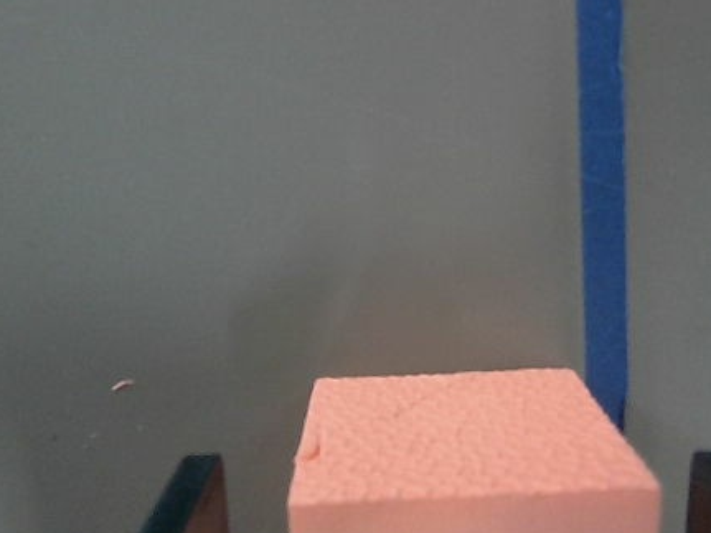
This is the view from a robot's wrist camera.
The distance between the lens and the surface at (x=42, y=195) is 0.174 metres.
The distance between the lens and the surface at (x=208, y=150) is 0.172 metres.
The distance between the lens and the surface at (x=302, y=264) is 0.176 metres.
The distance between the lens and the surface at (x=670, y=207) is 0.171 metres.
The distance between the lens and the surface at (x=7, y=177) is 0.174 metres.
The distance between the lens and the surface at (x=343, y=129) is 0.170 metres.
